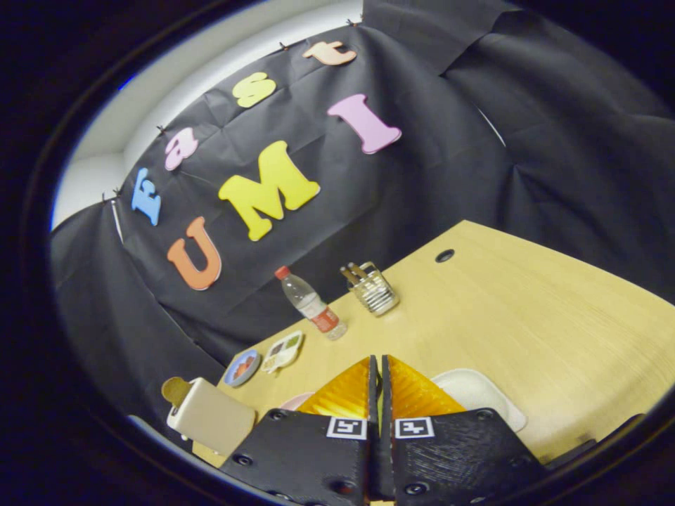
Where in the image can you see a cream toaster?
(210, 417)

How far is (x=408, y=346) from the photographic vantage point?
35.0 cm

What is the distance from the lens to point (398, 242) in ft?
2.793

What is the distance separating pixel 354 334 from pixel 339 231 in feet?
1.542

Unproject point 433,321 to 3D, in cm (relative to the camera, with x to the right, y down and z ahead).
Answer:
(16.9, 14.5, 36.7)

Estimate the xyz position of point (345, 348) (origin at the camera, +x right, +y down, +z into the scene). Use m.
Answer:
(0.008, 0.246, 0.468)

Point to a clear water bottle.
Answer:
(311,304)

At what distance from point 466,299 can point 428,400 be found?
340 millimetres

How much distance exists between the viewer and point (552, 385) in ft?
0.367

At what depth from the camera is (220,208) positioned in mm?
885

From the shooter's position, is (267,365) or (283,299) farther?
(283,299)

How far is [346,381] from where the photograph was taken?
0.104 metres

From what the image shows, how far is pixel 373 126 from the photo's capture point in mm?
732

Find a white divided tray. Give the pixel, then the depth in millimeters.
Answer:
(283, 351), 609 millimeters

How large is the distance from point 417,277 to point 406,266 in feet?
0.357

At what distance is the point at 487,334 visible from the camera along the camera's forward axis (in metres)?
0.254

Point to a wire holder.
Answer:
[372,288]

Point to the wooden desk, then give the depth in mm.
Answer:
[536, 316], 210 mm

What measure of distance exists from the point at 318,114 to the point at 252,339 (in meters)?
1.166

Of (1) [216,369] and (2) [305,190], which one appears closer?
(2) [305,190]

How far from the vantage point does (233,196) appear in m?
0.868

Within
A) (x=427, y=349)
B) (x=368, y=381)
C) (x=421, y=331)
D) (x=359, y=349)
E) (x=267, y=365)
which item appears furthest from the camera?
(x=267, y=365)

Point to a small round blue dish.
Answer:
(242, 367)
